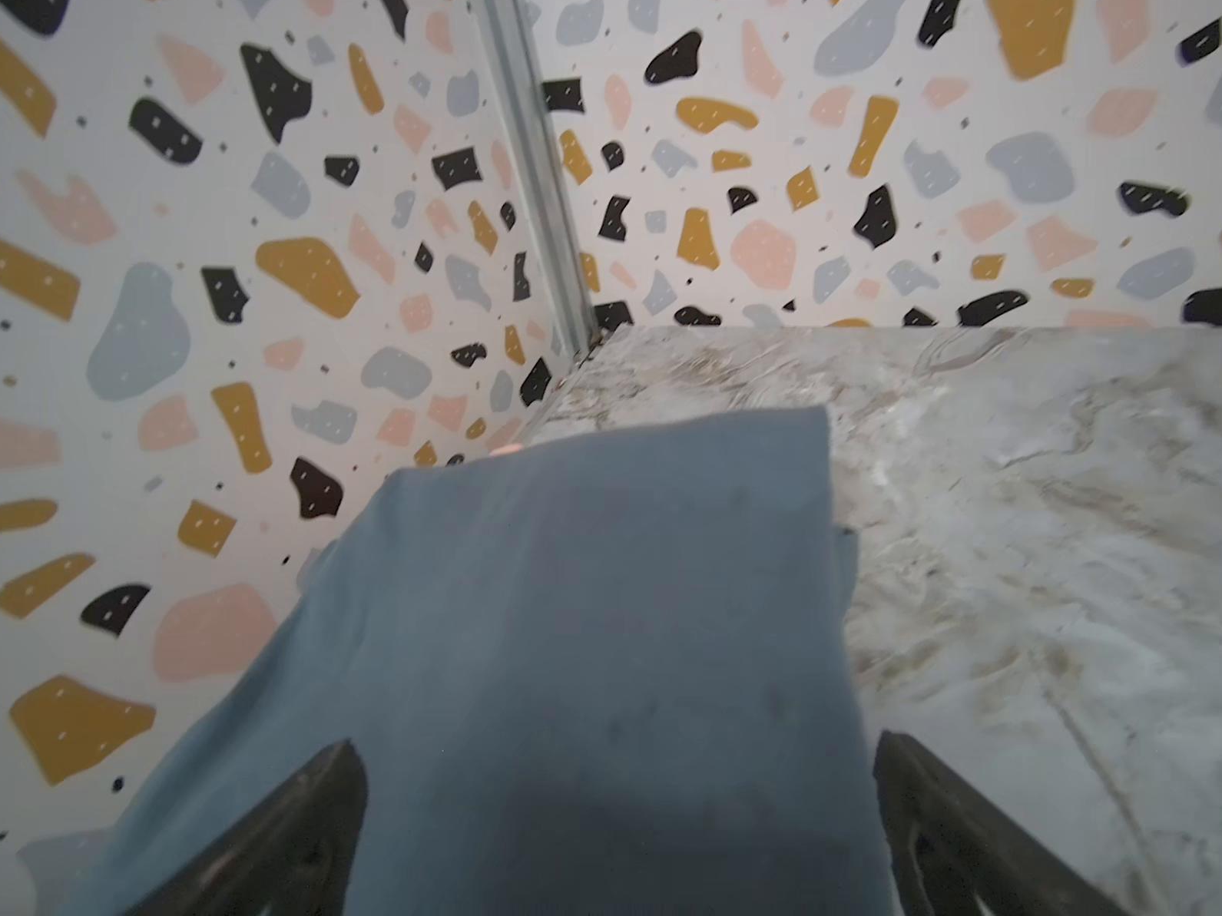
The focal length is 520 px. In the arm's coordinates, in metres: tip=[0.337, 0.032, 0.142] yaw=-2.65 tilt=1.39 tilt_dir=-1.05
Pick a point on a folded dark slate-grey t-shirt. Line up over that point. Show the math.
Folded dark slate-grey t-shirt: at (585, 592)
Going straight down, the gripper lands: below the picture
Offset right in the picture ≈ -0.018 m
Offset up in the picture ≈ 0.080 m
Picture right, in the arm's axes = (cos(yaw), sin(yaw)) = (cos(-2.65), sin(-2.65)) = (-0.882, -0.472)
Picture up, in the arm's axes = (-sin(yaw), cos(yaw)) = (0.472, -0.882)
Move = offset right · picture right + offset up · picture up = -0.018 · (-0.882, -0.472) + 0.080 · (0.472, -0.882) = (0.054, -0.062) m
Target = tip + move = (0.337, 0.032) + (0.054, -0.062) = (0.391, -0.030) m
Distance to move = √(0.054² + (-0.062)²) = 0.082 m
Lined up before moving (within 0.02 m)? 0.082 ≥ 0.02, so no
